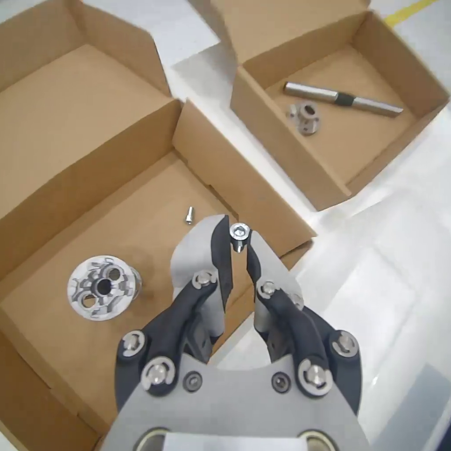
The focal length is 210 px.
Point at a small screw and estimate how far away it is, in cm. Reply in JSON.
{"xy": [239, 234], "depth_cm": 13.3}
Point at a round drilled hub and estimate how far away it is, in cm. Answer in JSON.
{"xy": [101, 287], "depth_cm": 19.8}
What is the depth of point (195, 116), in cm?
23.4
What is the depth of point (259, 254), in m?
0.11
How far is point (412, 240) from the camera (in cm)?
33.3
